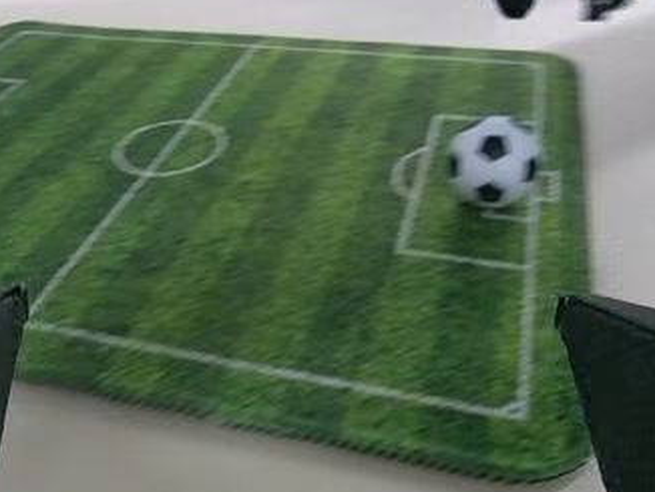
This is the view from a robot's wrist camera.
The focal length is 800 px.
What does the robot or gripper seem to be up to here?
It seems to be handling or moving a small ball on a play surface, though the exact goal isn't clear.
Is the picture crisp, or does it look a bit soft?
A bit soft and blurry
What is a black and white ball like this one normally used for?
It is normally kicked around in a game of soccer.
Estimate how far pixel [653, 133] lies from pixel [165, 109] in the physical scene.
15.4 centimetres
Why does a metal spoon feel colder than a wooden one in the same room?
Metal conducts heat away from your hand faster than wood does.
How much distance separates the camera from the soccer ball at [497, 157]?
20.6 centimetres
